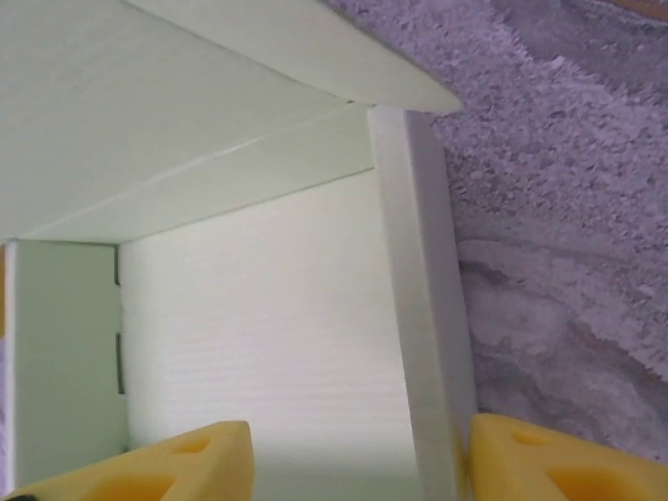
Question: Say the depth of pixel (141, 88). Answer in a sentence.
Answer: Pixel (141, 88) appears at a camera distance of 3.2 inches.

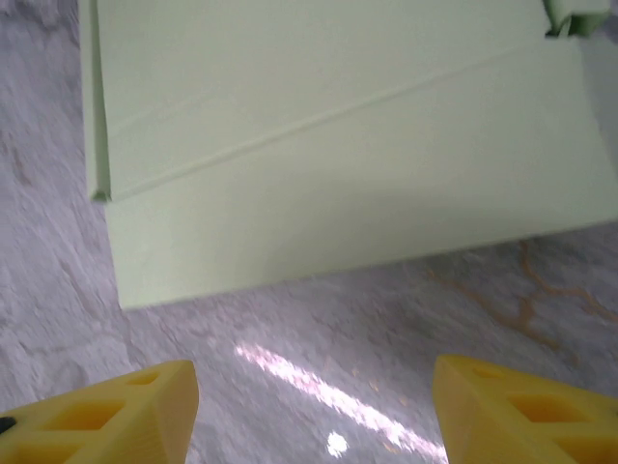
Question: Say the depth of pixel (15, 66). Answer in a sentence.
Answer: Pixel (15, 66) appears at a camera distance of 9.9 inches.

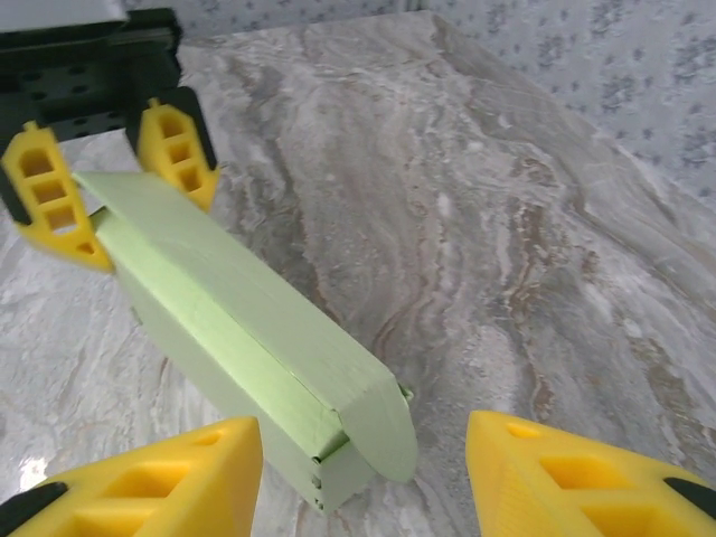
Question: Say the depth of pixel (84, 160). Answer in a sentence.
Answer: Pixel (84, 160) appears at a camera distance of 16.8 inches.

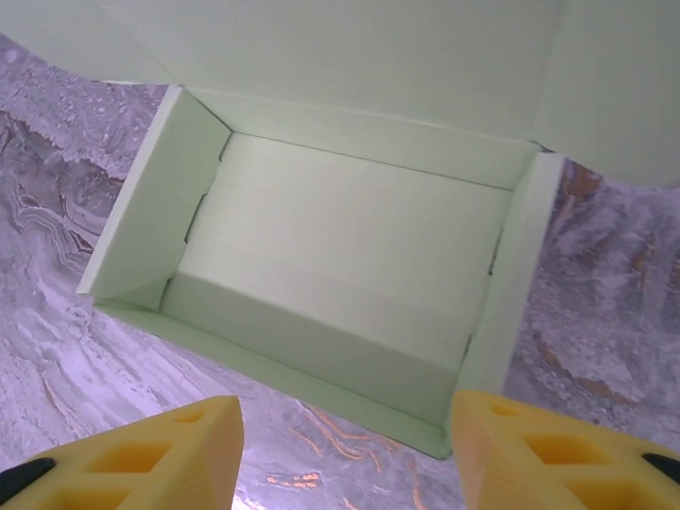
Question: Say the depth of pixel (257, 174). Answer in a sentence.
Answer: Pixel (257, 174) appears at a camera distance of 8.1 inches.

